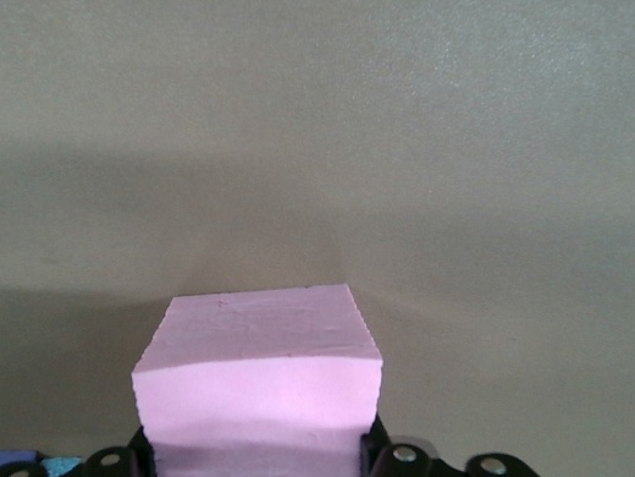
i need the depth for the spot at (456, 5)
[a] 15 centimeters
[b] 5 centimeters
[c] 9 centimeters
[a]
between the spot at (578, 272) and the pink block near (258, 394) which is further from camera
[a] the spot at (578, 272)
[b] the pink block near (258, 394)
[a]
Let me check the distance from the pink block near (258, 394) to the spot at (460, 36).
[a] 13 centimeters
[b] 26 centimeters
[a]
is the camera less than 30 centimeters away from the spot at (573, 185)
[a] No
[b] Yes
[b]
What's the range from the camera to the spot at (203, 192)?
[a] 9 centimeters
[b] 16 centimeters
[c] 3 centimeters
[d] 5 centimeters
[b]
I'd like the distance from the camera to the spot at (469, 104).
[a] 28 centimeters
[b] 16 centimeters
[b]
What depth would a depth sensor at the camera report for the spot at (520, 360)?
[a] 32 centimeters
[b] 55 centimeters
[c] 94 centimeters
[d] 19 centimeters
[d]
